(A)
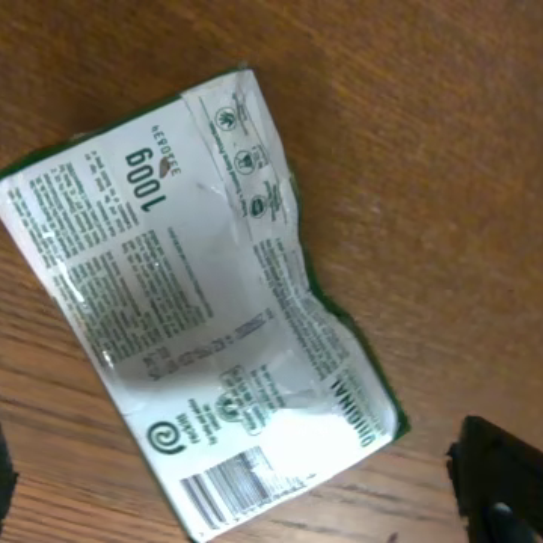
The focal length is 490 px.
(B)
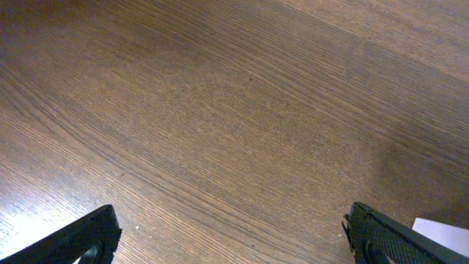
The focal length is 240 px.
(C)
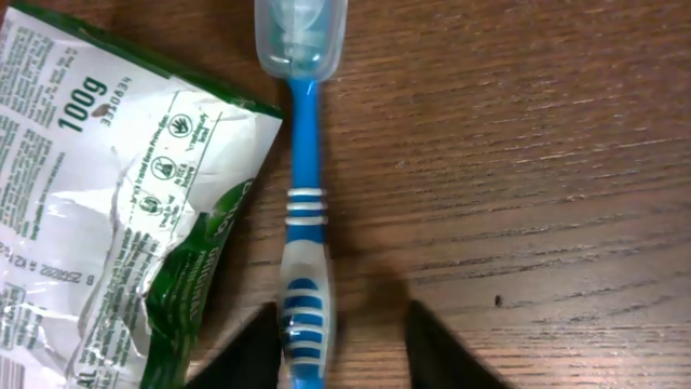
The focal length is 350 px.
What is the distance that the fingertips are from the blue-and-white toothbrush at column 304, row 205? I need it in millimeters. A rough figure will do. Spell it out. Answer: thirty-three millimetres
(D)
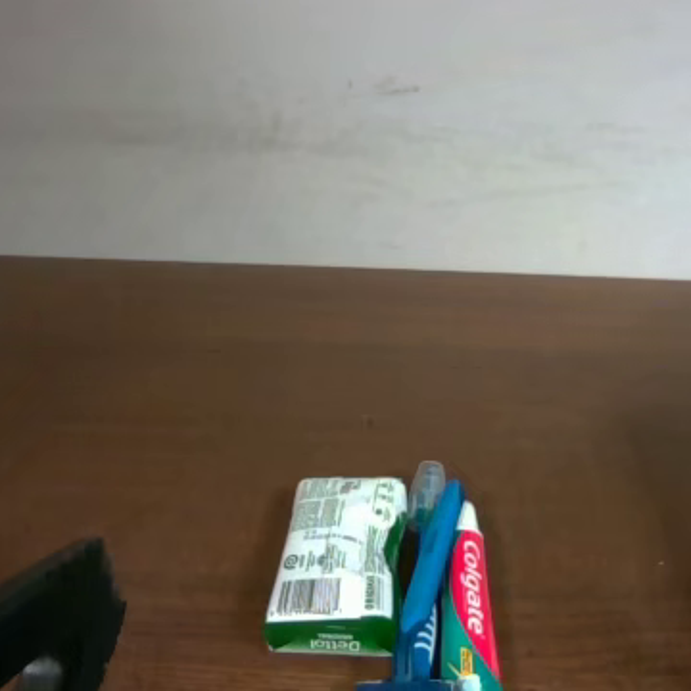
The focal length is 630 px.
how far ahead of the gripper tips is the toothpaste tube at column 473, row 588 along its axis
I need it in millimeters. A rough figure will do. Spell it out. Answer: one hundred twenty-seven millimetres
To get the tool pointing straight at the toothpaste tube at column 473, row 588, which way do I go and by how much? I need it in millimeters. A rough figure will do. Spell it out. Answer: twenty-one millimetres right, then one hundred forty-two millimetres down
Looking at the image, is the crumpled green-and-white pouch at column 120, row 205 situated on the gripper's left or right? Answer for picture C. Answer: left
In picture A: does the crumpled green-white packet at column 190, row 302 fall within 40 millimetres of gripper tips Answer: yes
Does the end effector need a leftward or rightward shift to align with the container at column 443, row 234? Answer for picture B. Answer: right
